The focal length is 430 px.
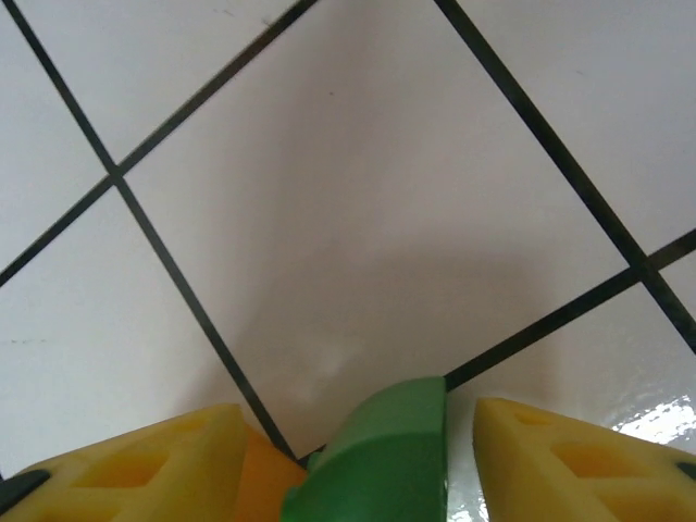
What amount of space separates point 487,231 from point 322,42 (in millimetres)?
63

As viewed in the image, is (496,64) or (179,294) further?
(179,294)

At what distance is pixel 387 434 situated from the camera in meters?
0.079

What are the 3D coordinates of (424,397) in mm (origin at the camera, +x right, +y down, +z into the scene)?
(17, 29, 94)

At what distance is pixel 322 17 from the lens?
0.358ft

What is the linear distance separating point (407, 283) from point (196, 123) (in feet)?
0.241

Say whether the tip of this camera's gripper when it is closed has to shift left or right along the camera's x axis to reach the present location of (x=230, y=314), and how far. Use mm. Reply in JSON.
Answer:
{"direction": "left", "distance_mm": 35}

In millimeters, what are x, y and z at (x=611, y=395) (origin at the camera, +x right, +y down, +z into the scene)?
(60, 30, 97)

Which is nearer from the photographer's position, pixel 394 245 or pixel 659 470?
pixel 659 470

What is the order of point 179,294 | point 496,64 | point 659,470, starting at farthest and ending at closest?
point 179,294
point 496,64
point 659,470

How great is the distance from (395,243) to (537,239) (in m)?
0.033

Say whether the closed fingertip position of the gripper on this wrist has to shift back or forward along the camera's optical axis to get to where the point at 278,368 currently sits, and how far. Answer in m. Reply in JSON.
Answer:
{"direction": "forward", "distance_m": 0.024}

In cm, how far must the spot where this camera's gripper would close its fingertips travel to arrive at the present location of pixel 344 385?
2.0

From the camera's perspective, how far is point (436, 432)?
7.8 centimetres

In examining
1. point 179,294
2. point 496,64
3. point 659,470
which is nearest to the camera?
point 659,470

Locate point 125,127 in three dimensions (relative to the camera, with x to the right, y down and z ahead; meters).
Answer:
(-0.066, -0.041, 0.126)

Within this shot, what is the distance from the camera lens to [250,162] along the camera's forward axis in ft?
0.381

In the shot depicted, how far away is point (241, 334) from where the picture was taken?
0.393 feet

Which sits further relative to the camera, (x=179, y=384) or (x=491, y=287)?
(x=179, y=384)

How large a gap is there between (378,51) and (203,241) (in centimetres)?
6.9

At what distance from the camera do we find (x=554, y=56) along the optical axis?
0.096m

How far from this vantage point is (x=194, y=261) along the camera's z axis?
122mm

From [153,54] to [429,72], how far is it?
0.079 metres

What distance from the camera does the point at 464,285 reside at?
10.4cm

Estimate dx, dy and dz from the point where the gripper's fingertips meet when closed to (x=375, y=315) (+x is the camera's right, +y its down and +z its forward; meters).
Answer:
(0.005, -0.022, 0.017)

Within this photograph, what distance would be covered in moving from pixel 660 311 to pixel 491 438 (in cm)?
4.9

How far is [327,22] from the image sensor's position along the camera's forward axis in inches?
4.28
